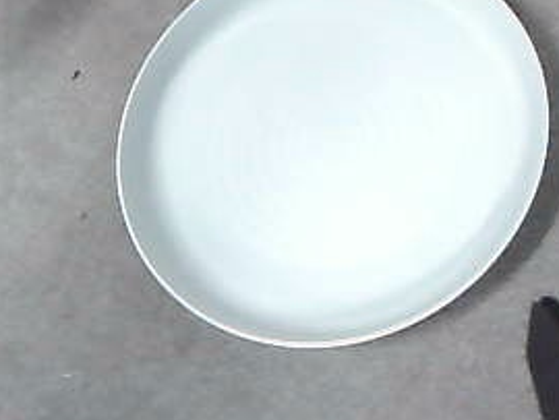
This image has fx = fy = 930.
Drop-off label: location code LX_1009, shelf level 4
1. I need the actual distance from the plate at <332, 141> to pixel <483, 131>, not the on-screen one. (in inches)
Estimated: 2.5 in.
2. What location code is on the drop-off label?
LX_1009
3. depth of pixel <483, 131>
(in inches)
The depth is 15.1 in.
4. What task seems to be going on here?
Unclear, perhaps handling or placing something on the dish
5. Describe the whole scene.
A pale, round, shallow dish with a thin rim sits on a mottled grey surface, with its top edge cut off by the frame. A dark, rounded shape pokes in at the lower right, and a few small specks dot the surface on the left.
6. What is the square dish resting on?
The dish is round rather than square, and it rests on a grey surface.
7. What distance is the plate at <332, 141> from the camera at? (in inches)
Roughly 15.9 in.
